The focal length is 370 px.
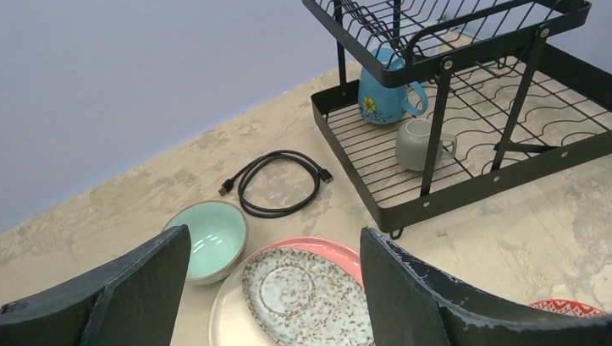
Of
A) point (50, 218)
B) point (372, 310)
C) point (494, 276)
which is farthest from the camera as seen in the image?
point (50, 218)

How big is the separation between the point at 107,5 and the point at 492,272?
64.3 cm

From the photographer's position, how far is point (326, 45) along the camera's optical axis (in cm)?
78.0

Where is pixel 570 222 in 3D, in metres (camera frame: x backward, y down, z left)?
(-0.468, 0.062, -0.331)

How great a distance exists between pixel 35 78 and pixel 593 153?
798mm

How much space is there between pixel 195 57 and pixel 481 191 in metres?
0.511

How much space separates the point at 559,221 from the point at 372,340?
29.0 cm

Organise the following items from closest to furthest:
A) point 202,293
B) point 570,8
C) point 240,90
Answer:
1. point 570,8
2. point 202,293
3. point 240,90

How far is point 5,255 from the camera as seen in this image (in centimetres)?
56.4

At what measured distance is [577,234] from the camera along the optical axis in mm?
454

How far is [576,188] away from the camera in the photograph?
1.645 feet

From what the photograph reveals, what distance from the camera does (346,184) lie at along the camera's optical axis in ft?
1.853

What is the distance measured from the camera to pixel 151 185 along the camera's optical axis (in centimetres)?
62.9

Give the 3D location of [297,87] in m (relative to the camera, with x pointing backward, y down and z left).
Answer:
(-0.777, -0.182, 0.019)

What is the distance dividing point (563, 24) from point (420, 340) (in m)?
0.377

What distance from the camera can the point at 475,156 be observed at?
0.542 m

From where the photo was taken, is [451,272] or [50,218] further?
[50,218]

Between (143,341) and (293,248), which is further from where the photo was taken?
(293,248)

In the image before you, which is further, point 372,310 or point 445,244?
point 445,244

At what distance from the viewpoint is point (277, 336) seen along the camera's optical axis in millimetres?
397

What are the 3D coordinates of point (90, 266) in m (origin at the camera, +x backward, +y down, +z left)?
(-0.525, 0.138, 0.319)

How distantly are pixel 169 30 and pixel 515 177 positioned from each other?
1.859 ft

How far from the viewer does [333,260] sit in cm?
46.5
